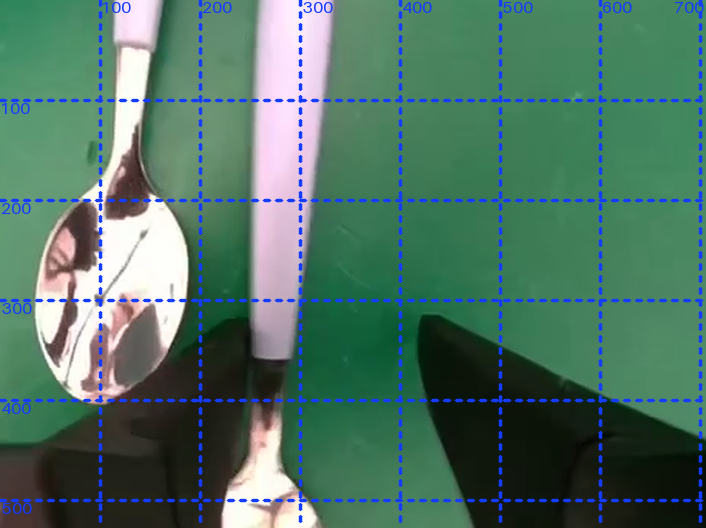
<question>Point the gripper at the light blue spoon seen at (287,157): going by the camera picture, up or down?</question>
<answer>Up</answer>
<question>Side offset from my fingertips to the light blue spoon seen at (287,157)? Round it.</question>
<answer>Left by 1 centimetre</answer>
